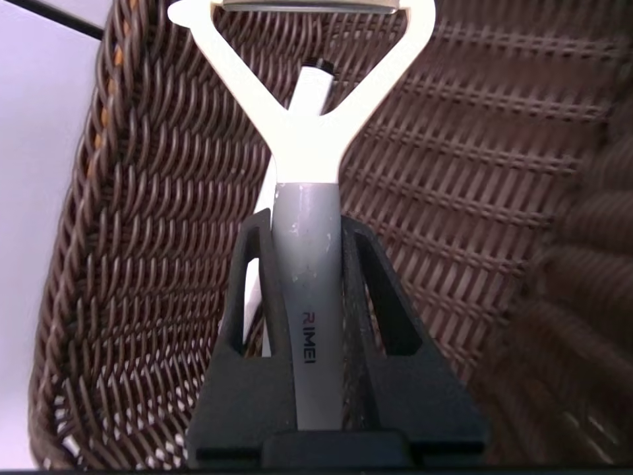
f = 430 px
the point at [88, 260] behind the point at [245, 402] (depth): 3.2 inches
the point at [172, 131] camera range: 6.4 inches
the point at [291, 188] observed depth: 4.5 inches
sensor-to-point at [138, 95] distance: 5.8 inches
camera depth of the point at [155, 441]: 7.3 inches
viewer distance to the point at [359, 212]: 8.0 inches
